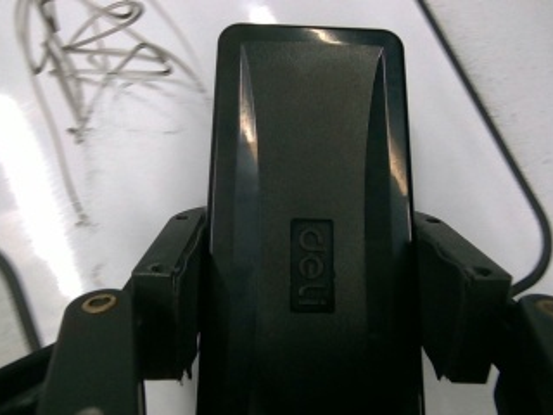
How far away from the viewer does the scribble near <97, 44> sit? around 11.9 centimeters
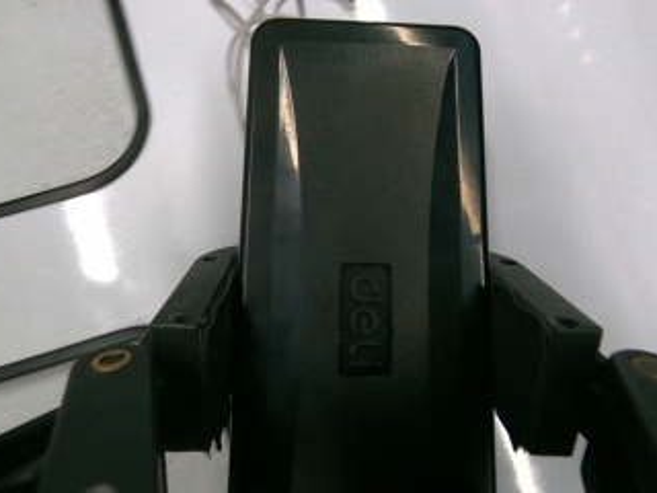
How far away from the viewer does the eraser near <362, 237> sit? around 7.6 centimeters
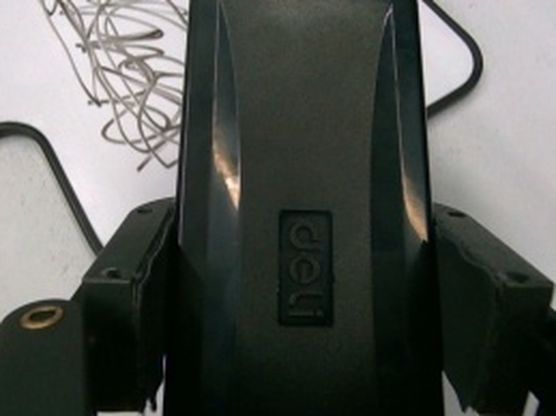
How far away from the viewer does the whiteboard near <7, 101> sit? around 17.3 centimeters
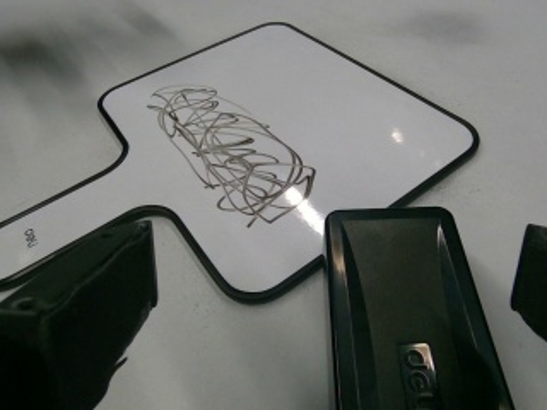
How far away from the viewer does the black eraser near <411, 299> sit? around 11.7 centimeters
